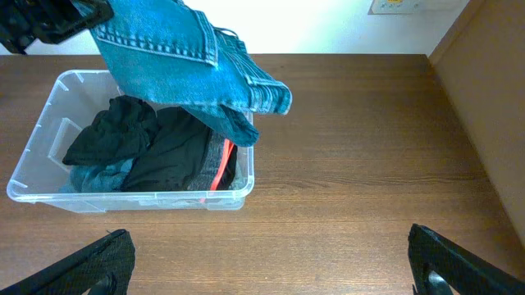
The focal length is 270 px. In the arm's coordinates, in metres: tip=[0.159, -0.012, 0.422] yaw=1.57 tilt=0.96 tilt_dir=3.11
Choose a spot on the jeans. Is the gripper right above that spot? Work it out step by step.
Jeans: at (179, 62)
Spot straight below the gripper: (249, 291)
Error right in the picture ≈ -0.077 m
Error up in the picture ≈ 0.186 m
Picture right, in the arm's axes = (cos(yaw), sin(yaw)) = (cos(1.57), sin(1.57)) = (0.001, 1.000)
Picture up, in the arm's axes = (-sin(yaw), cos(yaw)) = (-1.000, 0.001)
Move = error right × picture right + error up × picture up = -0.077 × (0.001, 1.000) + 0.186 × (-1.000, 0.001) = (-0.186, -0.077) m
Goal = tip + move = (0.159, -0.012) + (-0.186, -0.077) = (-0.027, -0.089) m
Distance to move = √((-0.186)² + (-0.077)²) = 0.201 m
Lined up (within 0.02 m)? 0.201 ≥ 0.02, so no
